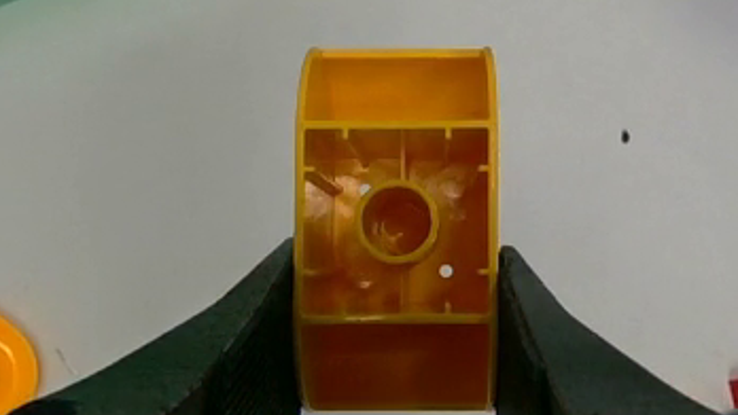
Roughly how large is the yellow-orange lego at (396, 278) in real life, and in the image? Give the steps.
Physical span ~ 5.8 cm
Endpoints: (396, 53), (396, 407)
Span in the image = 407 - 53 = 354 px
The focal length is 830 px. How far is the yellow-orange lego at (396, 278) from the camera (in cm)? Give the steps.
Distance = focal length * physical span / span in the image = 830 * 5.8 / 354 = 13.6 cm
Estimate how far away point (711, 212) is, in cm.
47.2
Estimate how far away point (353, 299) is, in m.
0.13
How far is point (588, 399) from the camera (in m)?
0.08
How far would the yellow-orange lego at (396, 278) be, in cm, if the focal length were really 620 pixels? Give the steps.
Distance = focal length * physical span / span in the image = 620 * 5.8 / 354 = 10.2 cm
